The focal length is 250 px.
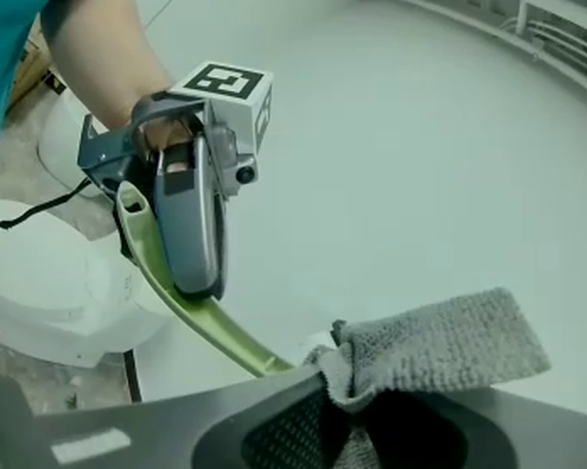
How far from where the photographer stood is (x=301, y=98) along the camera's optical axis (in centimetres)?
132.5

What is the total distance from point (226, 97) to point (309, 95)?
1.309 metres

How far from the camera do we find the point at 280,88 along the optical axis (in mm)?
1467

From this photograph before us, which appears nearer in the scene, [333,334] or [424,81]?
[333,334]

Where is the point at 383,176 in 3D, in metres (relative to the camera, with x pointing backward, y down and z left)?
(-0.881, -0.218, -0.323)

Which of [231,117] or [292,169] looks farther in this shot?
[292,169]

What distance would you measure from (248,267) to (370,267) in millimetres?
472

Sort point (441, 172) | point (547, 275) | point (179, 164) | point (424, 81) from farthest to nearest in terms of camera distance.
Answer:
point (424, 81) > point (441, 172) > point (547, 275) > point (179, 164)

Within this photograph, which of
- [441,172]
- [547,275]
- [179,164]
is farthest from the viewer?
[441,172]

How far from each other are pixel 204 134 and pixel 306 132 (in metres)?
1.084

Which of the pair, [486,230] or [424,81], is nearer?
[486,230]

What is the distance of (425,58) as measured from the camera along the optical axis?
1.061m

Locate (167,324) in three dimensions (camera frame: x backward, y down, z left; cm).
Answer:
(-109.4, 38.3, 56.2)

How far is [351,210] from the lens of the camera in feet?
2.910

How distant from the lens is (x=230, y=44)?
1.770 meters

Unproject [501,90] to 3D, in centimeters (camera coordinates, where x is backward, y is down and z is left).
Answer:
(-78.0, -65.9, -86.3)

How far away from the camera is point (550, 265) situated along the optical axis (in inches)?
19.21

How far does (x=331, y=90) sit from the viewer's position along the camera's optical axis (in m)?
1.246

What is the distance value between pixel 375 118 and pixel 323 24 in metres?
1.359

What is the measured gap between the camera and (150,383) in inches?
40.70

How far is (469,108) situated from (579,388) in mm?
1080

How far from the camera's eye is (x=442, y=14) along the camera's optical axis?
3.916ft

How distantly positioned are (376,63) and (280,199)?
0.941 m
